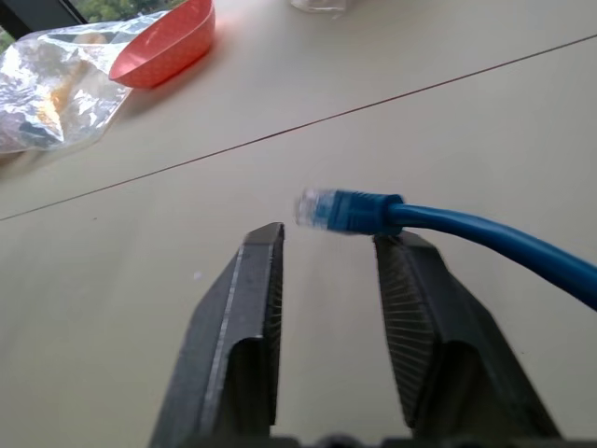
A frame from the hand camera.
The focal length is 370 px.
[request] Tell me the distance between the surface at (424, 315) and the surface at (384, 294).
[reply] 2 centimeters
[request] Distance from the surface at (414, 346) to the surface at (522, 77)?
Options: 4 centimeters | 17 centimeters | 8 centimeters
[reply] 17 centimeters
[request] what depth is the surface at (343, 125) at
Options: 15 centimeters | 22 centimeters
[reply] 22 centimeters
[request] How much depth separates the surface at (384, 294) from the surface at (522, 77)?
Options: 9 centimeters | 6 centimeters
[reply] 9 centimeters
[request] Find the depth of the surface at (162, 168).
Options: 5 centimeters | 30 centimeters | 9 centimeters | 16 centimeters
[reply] 30 centimeters
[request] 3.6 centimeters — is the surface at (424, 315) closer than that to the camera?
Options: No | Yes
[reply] No
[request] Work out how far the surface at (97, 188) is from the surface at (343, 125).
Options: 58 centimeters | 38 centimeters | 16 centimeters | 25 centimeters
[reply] 25 centimeters
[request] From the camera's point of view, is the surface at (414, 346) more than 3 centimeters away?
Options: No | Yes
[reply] Yes
